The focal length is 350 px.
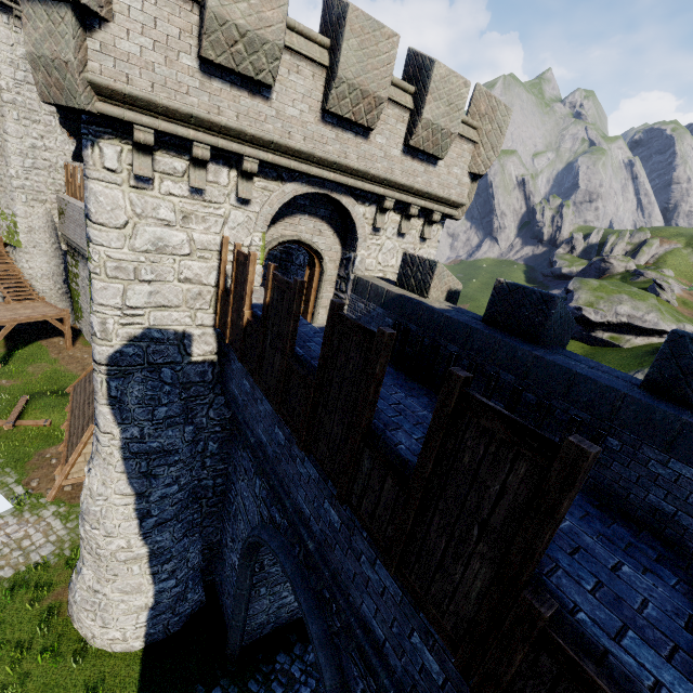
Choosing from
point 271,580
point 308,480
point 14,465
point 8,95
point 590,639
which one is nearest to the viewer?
point 590,639

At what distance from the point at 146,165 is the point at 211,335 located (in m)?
3.91

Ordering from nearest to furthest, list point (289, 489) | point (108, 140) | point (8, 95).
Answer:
point (289, 489) < point (108, 140) < point (8, 95)

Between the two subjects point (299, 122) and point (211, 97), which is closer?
point (211, 97)

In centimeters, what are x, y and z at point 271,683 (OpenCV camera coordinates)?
(-224, 1005, 1033)

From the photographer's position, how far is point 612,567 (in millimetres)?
2781

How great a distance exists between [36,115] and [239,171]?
2622 centimetres

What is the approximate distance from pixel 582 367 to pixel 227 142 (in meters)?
7.90

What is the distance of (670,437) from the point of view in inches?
183

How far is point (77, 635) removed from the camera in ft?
34.2

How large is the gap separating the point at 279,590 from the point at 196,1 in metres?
14.4

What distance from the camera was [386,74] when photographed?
7.63m

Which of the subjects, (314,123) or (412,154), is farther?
(412,154)

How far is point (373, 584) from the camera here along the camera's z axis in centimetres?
413

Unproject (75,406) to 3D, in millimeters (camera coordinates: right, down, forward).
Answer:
(-9950, 2205, 12711)

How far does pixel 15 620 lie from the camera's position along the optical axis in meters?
10.4

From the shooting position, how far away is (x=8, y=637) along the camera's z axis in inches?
396

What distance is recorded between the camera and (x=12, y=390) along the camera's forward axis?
20141mm

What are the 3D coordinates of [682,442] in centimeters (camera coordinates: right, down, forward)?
(440, 126, 454)

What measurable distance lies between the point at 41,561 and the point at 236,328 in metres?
12.4

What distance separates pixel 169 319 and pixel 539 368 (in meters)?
7.92

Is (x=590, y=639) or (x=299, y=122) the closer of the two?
(x=590, y=639)

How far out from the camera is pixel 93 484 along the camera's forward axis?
29.3 ft
